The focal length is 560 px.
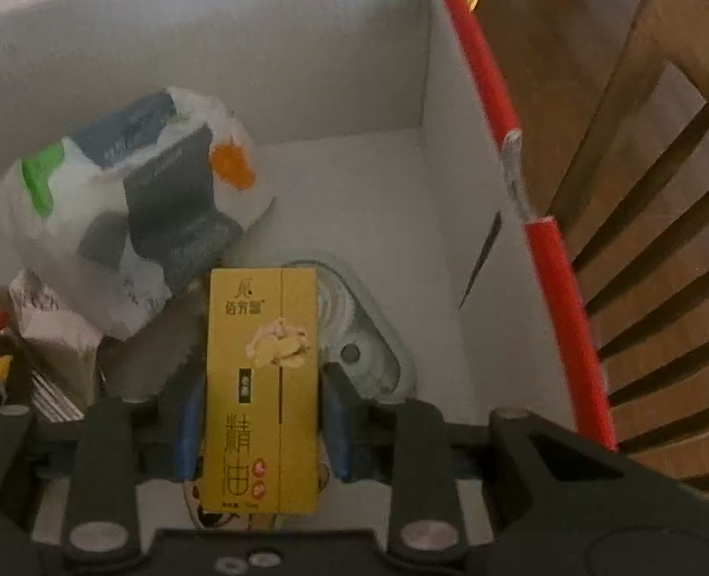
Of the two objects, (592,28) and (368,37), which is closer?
(368,37)

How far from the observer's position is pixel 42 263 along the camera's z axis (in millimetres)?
174

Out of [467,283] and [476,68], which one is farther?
[467,283]

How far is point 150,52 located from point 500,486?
21.0cm

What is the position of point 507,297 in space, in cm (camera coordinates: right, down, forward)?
(4.7, 0.3, 16.6)

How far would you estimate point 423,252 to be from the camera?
0.249 metres

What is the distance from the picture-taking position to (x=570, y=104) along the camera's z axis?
4.141 feet

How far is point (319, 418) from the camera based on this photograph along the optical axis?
5.23 inches

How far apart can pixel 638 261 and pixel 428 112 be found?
337 millimetres

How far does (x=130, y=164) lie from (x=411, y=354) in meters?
0.132

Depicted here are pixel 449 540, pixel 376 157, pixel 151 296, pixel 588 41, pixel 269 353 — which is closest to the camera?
pixel 449 540

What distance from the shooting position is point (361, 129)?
271 mm

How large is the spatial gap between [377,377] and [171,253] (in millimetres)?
92

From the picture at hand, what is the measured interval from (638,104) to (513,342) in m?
0.379

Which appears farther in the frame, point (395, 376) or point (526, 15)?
point (526, 15)

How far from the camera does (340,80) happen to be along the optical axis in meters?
0.240

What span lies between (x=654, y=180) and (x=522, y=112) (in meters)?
0.875

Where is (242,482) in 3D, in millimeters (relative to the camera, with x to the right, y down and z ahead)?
(-25, 47, 126)

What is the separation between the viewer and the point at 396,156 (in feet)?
0.886

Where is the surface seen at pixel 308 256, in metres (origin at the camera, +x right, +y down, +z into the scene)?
(-0.019, -0.013, 0.236)

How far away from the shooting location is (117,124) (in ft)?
0.597

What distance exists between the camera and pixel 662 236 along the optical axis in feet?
1.463

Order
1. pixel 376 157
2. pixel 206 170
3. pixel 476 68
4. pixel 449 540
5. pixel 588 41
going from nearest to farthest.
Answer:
pixel 449 540, pixel 476 68, pixel 206 170, pixel 376 157, pixel 588 41
